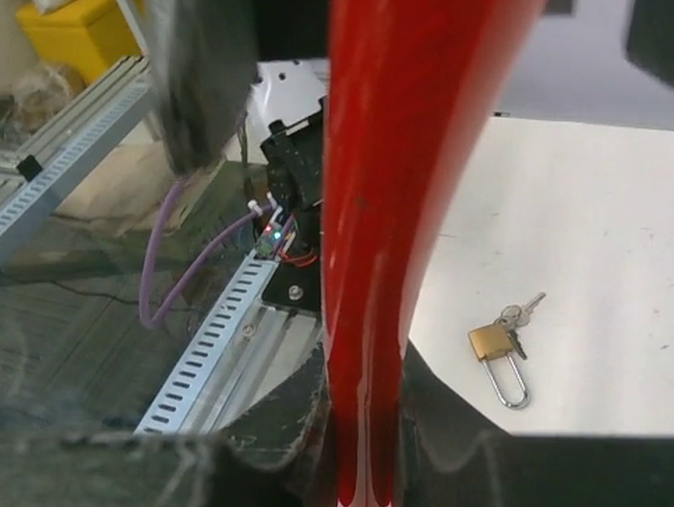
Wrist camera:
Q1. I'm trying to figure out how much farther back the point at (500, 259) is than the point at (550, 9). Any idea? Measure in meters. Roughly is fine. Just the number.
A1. 0.36

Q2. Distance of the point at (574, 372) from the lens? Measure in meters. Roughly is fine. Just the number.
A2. 0.41

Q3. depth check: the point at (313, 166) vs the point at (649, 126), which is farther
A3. point at (649, 126)

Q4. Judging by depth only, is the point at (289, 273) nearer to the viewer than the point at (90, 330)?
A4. Yes

